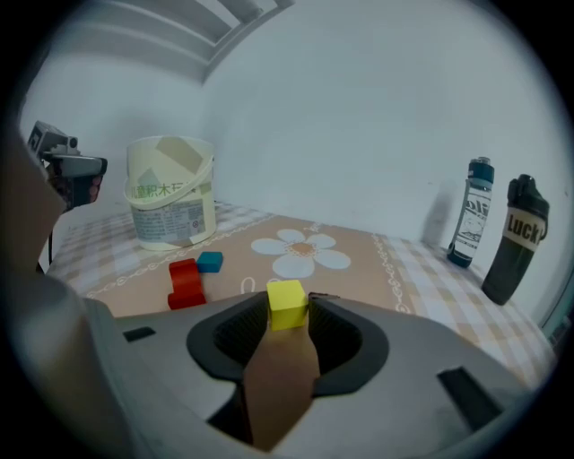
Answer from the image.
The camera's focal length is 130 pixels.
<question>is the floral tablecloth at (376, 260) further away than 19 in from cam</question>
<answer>No</answer>
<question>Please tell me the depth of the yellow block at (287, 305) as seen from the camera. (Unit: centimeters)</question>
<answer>11.1 cm</answer>
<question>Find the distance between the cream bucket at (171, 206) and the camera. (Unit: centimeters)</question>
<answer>17.4 cm</answer>
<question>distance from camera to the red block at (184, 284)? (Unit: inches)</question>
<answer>4.4 in</answer>
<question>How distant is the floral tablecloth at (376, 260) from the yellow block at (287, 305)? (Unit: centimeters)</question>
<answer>19.5 cm</answer>
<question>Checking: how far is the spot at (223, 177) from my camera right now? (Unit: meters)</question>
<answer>0.551 m</answer>
